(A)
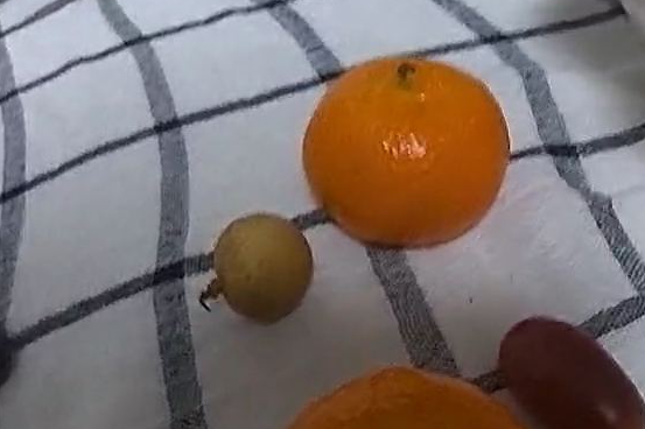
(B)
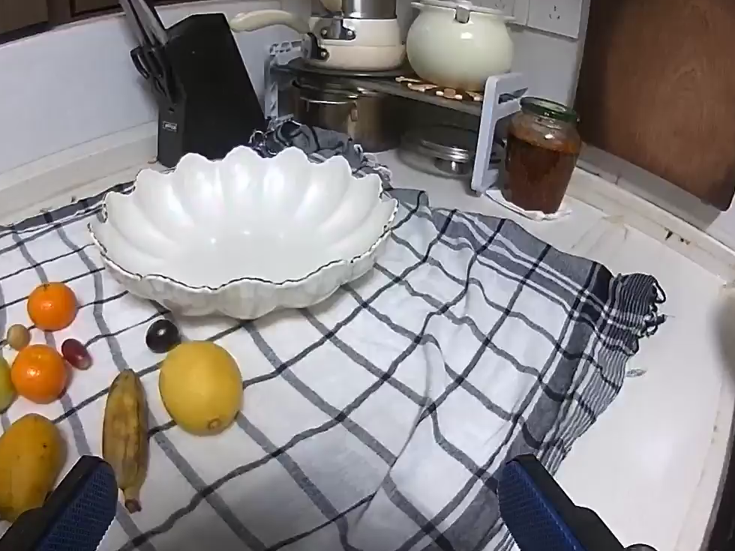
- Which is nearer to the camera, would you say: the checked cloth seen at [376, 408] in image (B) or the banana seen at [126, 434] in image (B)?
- the banana
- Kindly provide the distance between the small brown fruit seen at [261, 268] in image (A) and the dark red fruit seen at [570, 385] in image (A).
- 6.8 centimetres
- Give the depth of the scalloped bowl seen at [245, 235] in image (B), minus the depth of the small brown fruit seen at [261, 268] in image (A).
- 34.5 centimetres
